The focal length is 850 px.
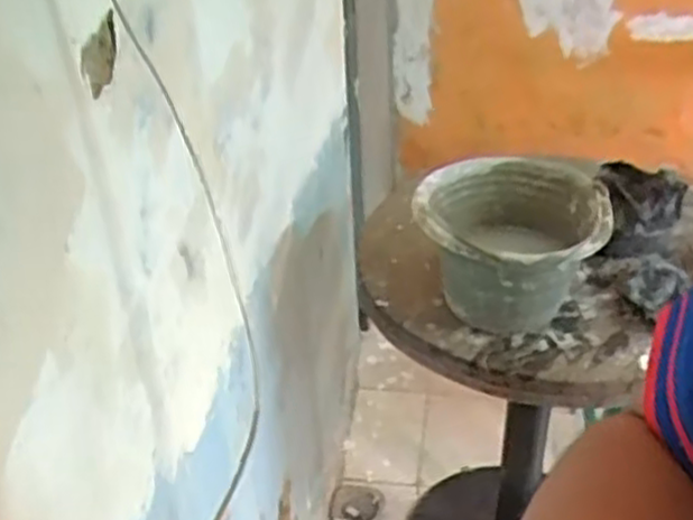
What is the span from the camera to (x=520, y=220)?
1.228 meters

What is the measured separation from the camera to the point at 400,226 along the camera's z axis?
1361mm

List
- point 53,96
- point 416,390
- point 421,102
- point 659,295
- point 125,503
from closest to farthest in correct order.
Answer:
point 53,96 → point 125,503 → point 659,295 → point 416,390 → point 421,102

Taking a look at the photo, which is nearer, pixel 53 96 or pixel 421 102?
pixel 53 96

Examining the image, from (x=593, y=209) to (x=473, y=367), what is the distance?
0.253m

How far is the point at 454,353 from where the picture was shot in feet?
3.729

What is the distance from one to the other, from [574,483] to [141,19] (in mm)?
569

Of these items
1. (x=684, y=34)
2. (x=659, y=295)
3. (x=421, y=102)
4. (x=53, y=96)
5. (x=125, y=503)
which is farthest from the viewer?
(x=421, y=102)

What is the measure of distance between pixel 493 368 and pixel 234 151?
1.430ft

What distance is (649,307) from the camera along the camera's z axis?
3.771ft

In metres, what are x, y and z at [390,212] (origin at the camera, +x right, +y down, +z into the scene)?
(0.074, -0.080, 1.443)

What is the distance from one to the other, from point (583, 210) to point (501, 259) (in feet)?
0.481

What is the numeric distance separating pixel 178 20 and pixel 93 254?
0.793ft

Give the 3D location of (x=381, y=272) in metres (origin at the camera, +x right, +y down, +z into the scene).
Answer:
(0.053, 0.020, 1.282)

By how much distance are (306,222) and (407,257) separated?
12.68 inches

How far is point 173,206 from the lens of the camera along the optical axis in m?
0.868

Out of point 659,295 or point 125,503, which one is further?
point 659,295

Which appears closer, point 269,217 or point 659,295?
point 659,295

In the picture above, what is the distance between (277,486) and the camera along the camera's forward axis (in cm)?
138.6

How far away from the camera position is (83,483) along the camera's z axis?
2.213ft

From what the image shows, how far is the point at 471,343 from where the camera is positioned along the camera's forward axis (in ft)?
3.743

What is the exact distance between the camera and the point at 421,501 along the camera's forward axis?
6.119 feet

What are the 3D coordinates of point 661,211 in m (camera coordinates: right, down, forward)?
(0.443, -0.068, 1.223)
